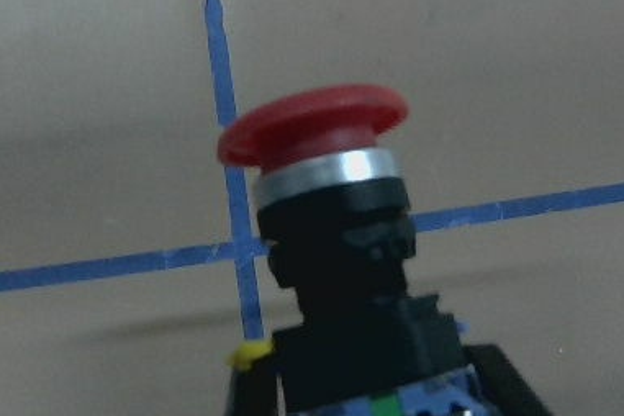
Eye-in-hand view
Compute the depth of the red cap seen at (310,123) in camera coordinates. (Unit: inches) 6.0 inches
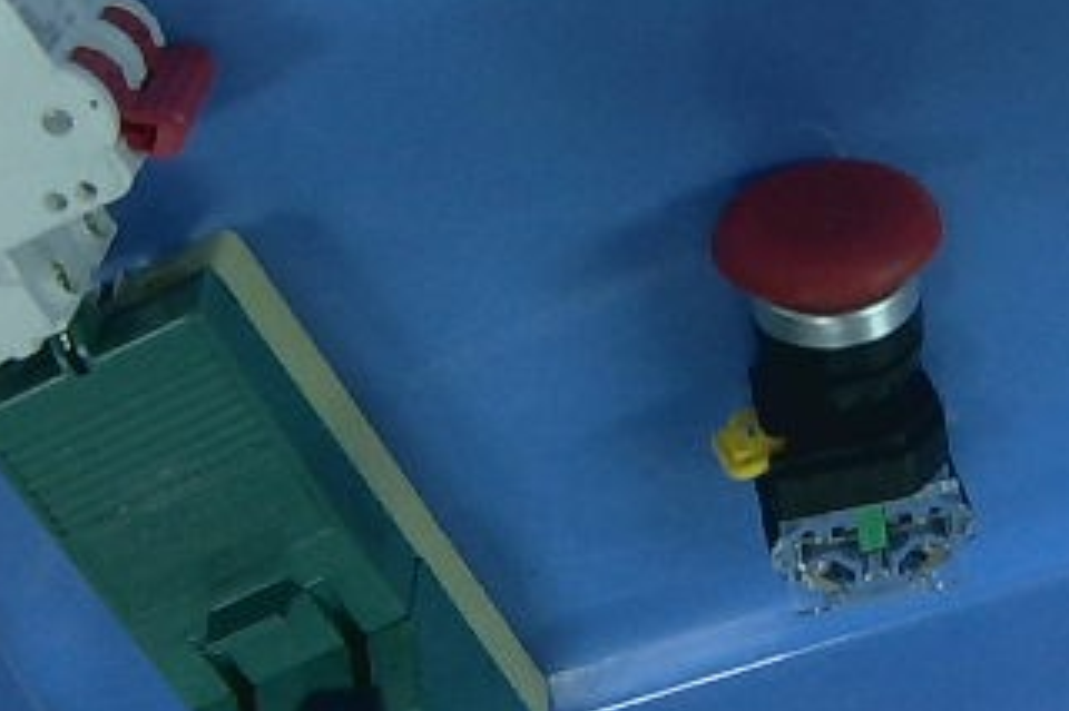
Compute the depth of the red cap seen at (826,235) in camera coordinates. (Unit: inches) 9.3 inches
